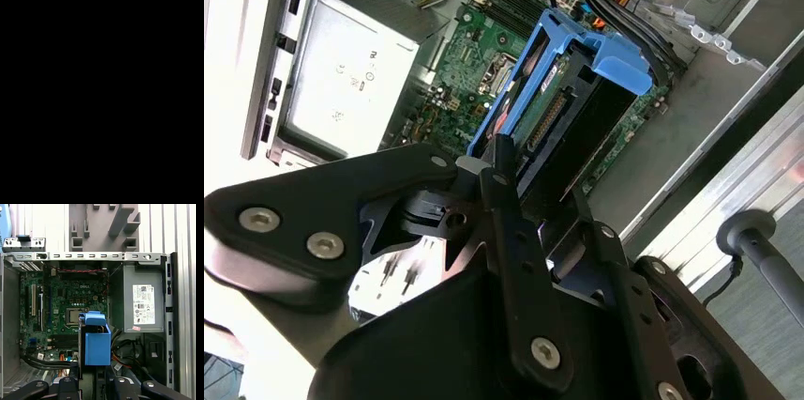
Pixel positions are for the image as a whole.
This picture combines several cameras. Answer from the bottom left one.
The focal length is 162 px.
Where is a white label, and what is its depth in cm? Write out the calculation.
Location: (143, 302)
Opposite edges: (143, 285), (144, 324)
Size in the image = sqrt((144 - 143)**2 + (324 - 285)**2) = 39 px
Actual size ~ 7.7 cm
Depth = focal length * actual size / size in the image = 162 * 7.7 / 39 = 32.0 cm
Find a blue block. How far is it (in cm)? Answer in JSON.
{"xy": [97, 345], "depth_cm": 12.2}
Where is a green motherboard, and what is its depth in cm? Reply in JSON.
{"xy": [61, 306], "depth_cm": 45.2}
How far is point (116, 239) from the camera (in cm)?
47.4
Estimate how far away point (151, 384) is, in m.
0.106
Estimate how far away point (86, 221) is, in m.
0.453
